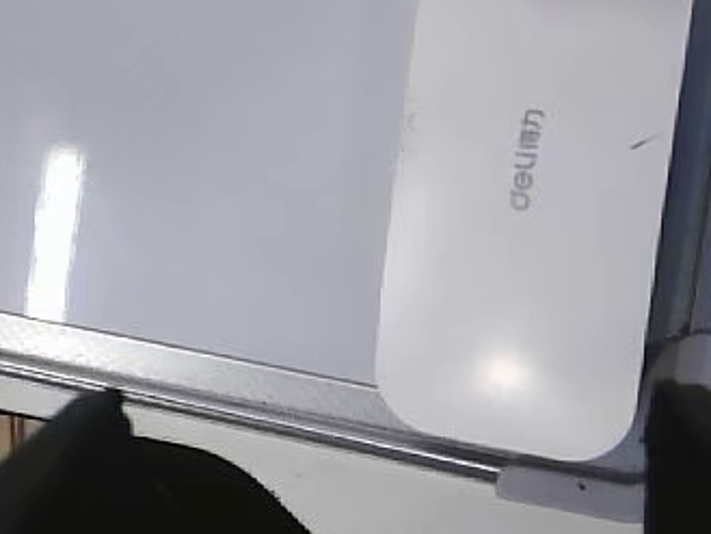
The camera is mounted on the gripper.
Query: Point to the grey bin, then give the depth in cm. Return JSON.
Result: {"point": null, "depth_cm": null}
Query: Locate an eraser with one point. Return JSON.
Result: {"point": [545, 165]}
